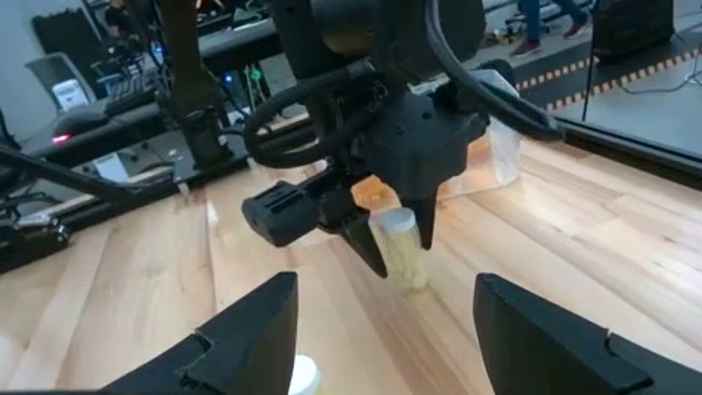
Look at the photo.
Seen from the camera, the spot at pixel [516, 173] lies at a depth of 47 centimetres.
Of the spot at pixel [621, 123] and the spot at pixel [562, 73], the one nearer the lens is the spot at pixel [621, 123].
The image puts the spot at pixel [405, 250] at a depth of 35 centimetres.
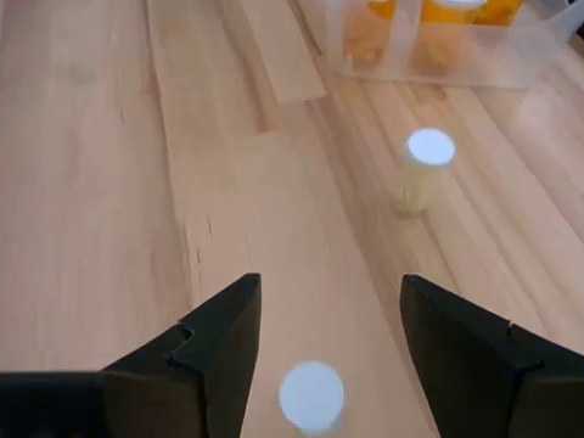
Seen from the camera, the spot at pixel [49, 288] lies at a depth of 25 centimetres.
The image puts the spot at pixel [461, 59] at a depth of 31 centimetres.
